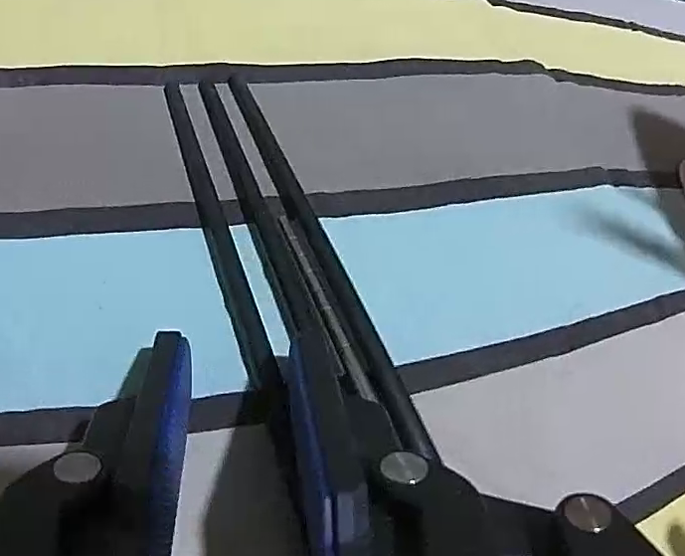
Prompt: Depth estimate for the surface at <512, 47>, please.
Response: I'd estimate 23.4 cm.

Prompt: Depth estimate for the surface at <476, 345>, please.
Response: I'd estimate 15.3 cm.

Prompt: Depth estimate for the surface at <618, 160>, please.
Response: I'd estimate 21.6 cm.

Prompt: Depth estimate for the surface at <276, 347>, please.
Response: I'd estimate 13.7 cm.

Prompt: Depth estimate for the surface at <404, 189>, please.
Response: I'd estimate 17.3 cm.

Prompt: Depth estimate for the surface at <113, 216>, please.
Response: I'd estimate 14.0 cm.

